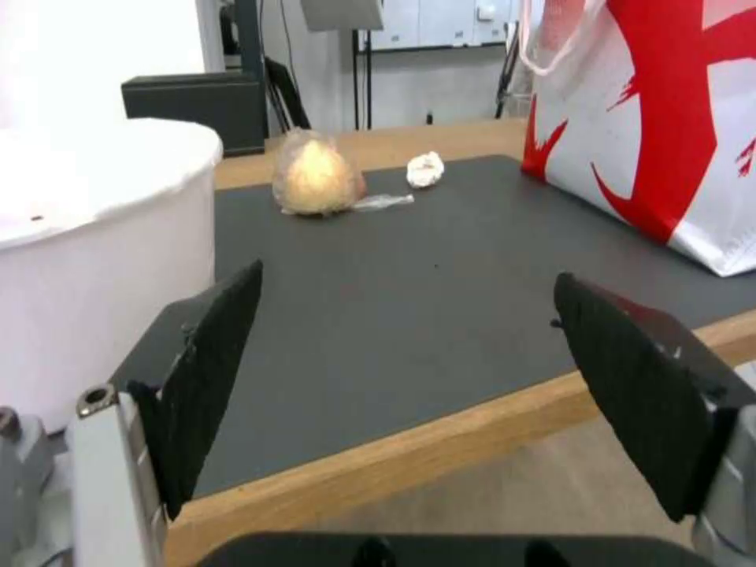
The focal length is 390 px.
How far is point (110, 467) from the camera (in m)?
0.062
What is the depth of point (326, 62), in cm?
305.5
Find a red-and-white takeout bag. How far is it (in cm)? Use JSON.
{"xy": [669, 117], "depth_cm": 31.9}
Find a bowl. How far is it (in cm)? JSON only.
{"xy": [102, 260], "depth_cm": 17.6}
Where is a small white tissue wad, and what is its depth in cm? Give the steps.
Location: (426, 168)
Endpoints: (406, 177), (443, 163)
Apparent span = √((443 - 406)² + (177 - 163)²) = 40 px
Real span ≈ 5.2 cm
Distance = focal length × real span / apparent span = 390 × 5.2 / 40 = 50.7 cm
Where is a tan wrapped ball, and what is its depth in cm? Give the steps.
Location: (315, 175)
Endpoints: (274, 168), (362, 179)
Apparent span = √((362 - 274)² + (179 - 168)²) = 89 px
Real span ≈ 9.9 cm
Distance = focal length × real span / apparent span = 390 × 9.9 / 89 = 43.4 cm
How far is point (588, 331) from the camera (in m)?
0.107
